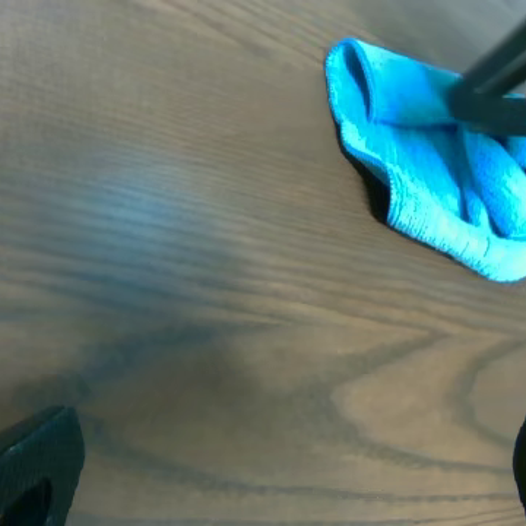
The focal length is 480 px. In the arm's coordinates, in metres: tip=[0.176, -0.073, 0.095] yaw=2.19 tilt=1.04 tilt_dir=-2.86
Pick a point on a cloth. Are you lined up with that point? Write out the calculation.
Cloth: pixel (452, 168)
Spot straight below the gripper: (146, 470)
Gap right in the picture ~ 0.189 m
Gap up in the picture ~ 0.213 m
Picture right, in the arm's axes = (cos(yaw), sin(yaw)) = (cos(2.19), sin(2.19)) = (-0.580, 0.814)
Picture up, in the arm's axes = (-sin(yaw), cos(yaw)) = (-0.814, -0.580)
Move = gap right * picture right + gap up * picture up = 0.189 * (-0.580, 0.814) + 0.213 * (-0.814, -0.580) = (-0.283, 0.030) m
Target = tip + move = (0.176, -0.073) + (-0.283, 0.030) = (-0.107, -0.043) m
Distance to move = sqrt((-0.283)**2 + 0.030**2) = 0.285 m
Lined up (within 0.02 m)? 0.285 >= 0.02, so no
